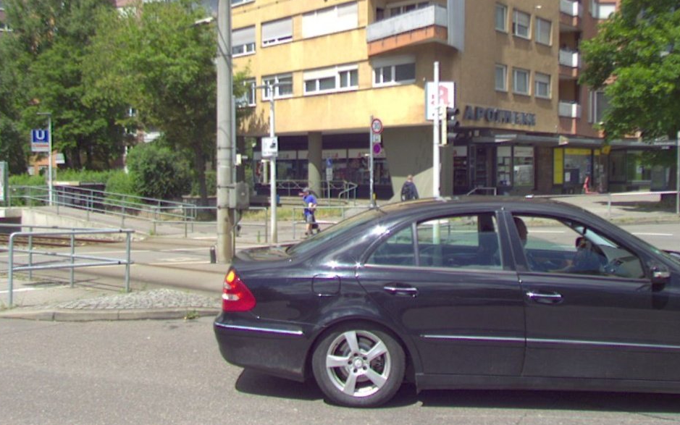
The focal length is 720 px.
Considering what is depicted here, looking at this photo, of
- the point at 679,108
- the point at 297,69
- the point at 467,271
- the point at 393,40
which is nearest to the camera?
the point at 467,271

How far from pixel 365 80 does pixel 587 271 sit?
2887 centimetres

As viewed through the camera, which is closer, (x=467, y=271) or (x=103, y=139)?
(x=467, y=271)

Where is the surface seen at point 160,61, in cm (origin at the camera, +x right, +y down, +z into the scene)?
(-832, -677, 3286)

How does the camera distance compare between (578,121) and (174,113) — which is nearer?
(174,113)

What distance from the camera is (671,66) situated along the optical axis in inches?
990

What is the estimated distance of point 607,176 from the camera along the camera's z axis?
153 ft

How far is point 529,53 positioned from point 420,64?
29.6ft

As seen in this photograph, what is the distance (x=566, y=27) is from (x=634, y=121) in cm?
1463

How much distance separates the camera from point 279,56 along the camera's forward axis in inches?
1448

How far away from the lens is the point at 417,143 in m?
32.4

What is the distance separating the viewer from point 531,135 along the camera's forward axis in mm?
39930

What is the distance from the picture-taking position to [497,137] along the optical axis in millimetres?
33726

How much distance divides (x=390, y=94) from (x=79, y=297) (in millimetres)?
23299

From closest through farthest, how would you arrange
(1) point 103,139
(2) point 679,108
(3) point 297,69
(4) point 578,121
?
1. (2) point 679,108
2. (3) point 297,69
3. (4) point 578,121
4. (1) point 103,139

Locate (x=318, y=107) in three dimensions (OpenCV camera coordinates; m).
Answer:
(-1.03, -4.98, 34.96)

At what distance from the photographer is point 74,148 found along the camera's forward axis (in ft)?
216

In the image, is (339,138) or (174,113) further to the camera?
(339,138)

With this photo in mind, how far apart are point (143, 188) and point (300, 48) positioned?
1409 cm

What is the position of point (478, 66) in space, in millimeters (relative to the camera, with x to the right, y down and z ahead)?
(6251, -6402, 32854)

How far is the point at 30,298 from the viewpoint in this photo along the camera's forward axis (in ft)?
32.1

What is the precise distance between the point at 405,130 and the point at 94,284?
75.0ft

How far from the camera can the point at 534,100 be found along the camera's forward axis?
37417 mm
